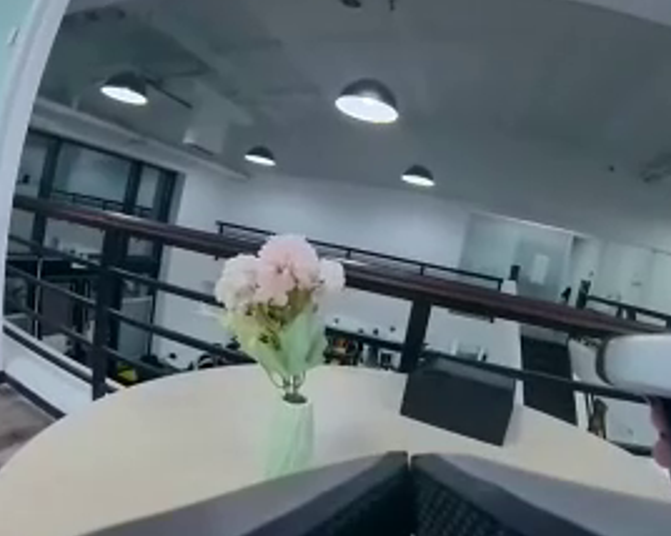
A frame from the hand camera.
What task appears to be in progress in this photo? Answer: A gripper appears to be approaching items on a round table, although the exact goal is unclear.
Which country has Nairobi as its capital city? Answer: Nairobi is the capital city of Kenya.
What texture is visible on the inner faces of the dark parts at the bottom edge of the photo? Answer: A fine, grid-like texture
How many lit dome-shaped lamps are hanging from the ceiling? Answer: There are four lit dome-shaped lamps hanging from the ceiling.
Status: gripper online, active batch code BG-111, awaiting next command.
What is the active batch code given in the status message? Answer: BG-111
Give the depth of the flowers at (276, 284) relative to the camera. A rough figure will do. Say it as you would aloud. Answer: Forty-one centimetres
